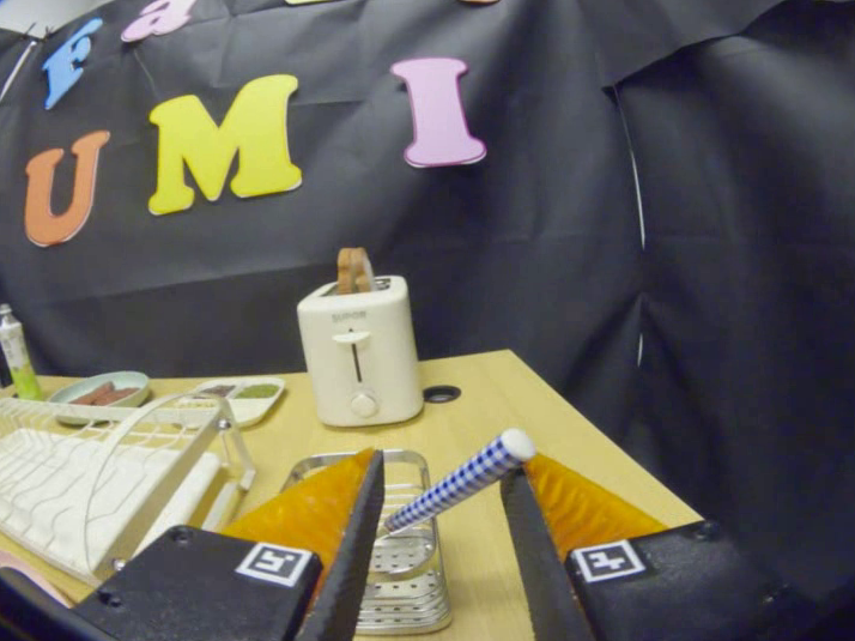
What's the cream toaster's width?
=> Approx. 4.6 inches
